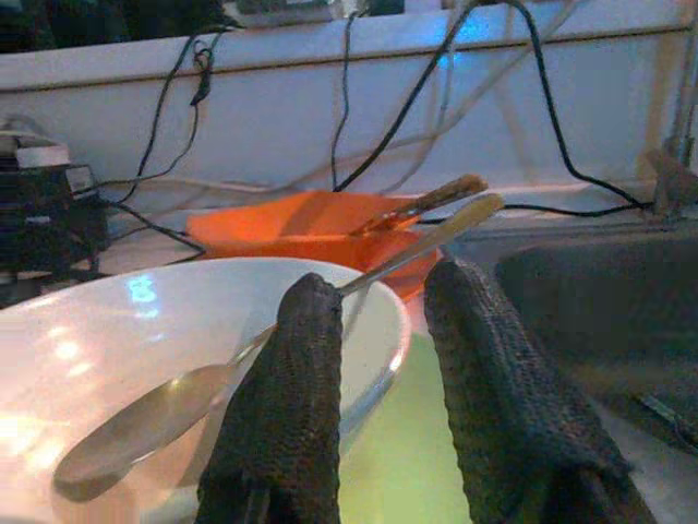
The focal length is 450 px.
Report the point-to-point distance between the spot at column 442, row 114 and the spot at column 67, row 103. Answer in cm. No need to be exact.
45cm

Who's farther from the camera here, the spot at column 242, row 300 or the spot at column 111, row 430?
the spot at column 242, row 300

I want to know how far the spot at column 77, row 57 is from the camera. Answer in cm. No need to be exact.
51cm

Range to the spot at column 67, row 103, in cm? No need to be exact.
54cm

